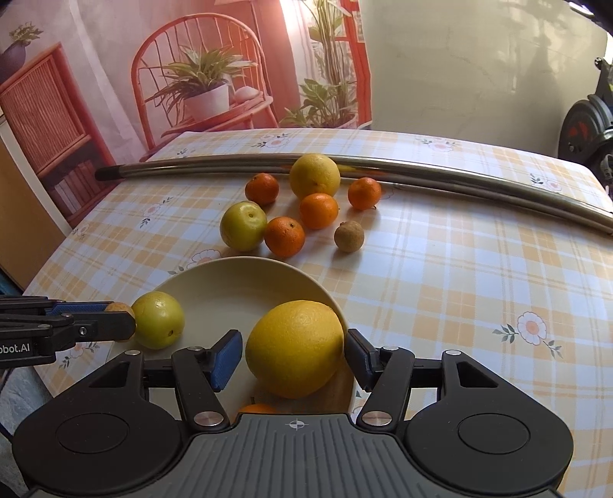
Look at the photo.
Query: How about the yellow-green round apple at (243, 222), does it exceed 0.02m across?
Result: yep
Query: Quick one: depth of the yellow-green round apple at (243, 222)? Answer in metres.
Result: about 0.258m
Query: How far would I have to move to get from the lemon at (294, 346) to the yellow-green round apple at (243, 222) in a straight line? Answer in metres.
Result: about 0.154m
